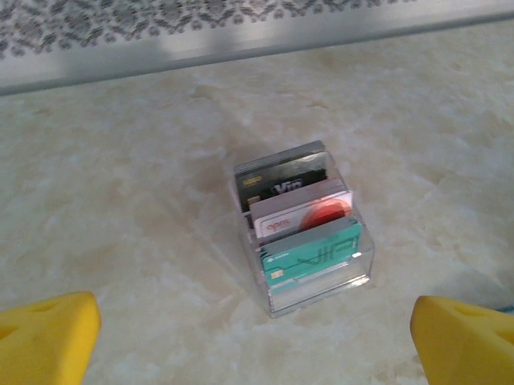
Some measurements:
To center on the teal credit card, the arm must translate right.
Measured from the camera, the teal credit card is 11 inches away.
